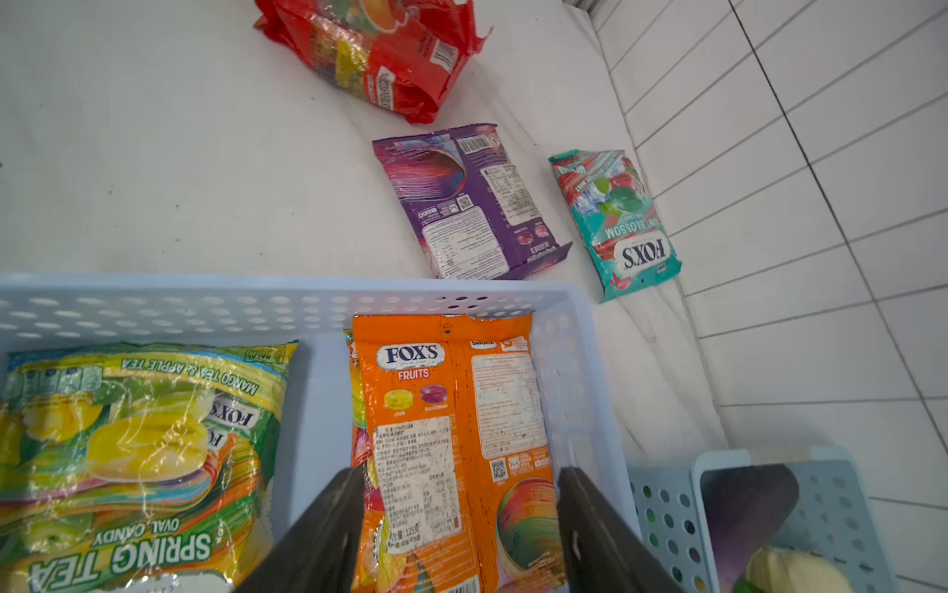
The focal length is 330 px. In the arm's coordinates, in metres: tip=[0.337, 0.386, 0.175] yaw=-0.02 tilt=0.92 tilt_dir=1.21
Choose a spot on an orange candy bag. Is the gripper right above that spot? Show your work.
Orange candy bag: at (469, 536)
Where the gripper would land: (385, 462)
Error right in the picture ≈ 0.054 m
Error up in the picture ≈ -0.038 m
Picture right, in the arm's axes = (cos(yaw), sin(yaw)) = (cos(-0.02), sin(-0.02)) = (1.000, -0.020)
Picture up, in the arm's axes = (-sin(yaw), cos(yaw)) = (0.020, 1.000)
Move = error right × picture right + error up × picture up = 0.054 × (1.000, -0.020) + (-0.038) × (0.020, 1.000) = (0.053, -0.039) m
New position = tip + move = (0.337, 0.386) + (0.053, -0.039) = (0.390, 0.347) m
Length of the move = √(0.053² + (-0.039)²) = 0.066 m
Lined up (within 0.02 m)? 0.066 ≥ 0.02, so no
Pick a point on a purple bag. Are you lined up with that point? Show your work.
Purple bag: at (485, 237)
Where the gripper would land: (385, 462)
Error right in the picture ≈ 0.078 m
Error up in the picture ≈ 0.167 m
Picture right, in the arm's axes = (cos(yaw), sin(yaw)) = (cos(-0.02), sin(-0.02)) = (1.000, -0.020)
Picture up, in the arm's axes = (-sin(yaw), cos(yaw)) = (0.020, 1.000)
Move = error right × picture right + error up × picture up = 0.078 × (1.000, -0.020) + 0.167 × (0.020, 1.000) = (0.081, 0.165) m
New position = tip + move = (0.337, 0.386) + (0.081, 0.165) = (0.418, 0.551) m
Length of the move = √(0.081² + 0.165²) = 0.184 m
Lined up (within 0.02 m)? 0.184 ≥ 0.02, so no
